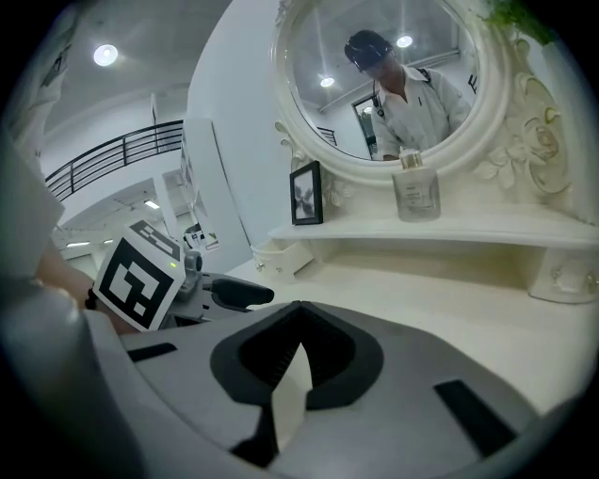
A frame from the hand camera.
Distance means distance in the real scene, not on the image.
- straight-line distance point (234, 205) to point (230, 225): 7.1 inches
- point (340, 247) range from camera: 15.5 inches
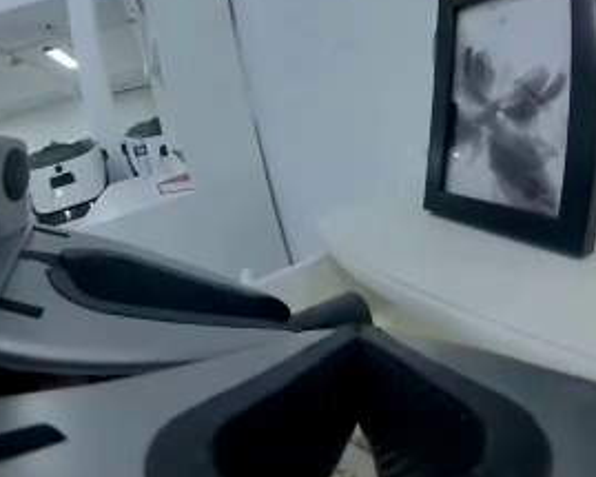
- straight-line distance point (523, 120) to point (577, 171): 1.6 inches
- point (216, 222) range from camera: 45.3 inches
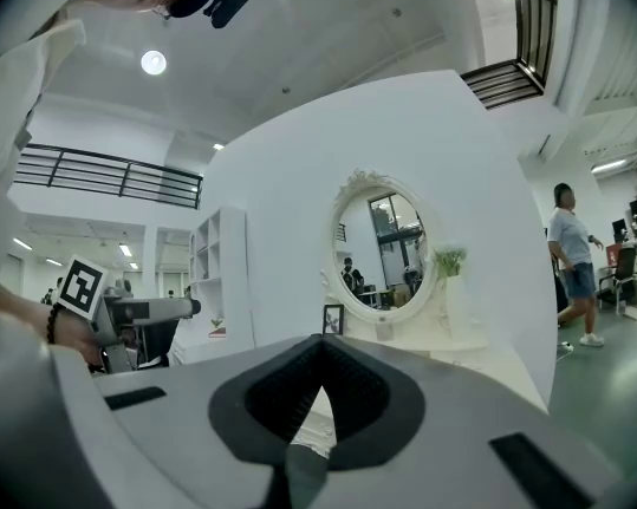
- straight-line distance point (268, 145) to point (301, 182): 30.6 inches
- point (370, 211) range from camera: 33.5 inches
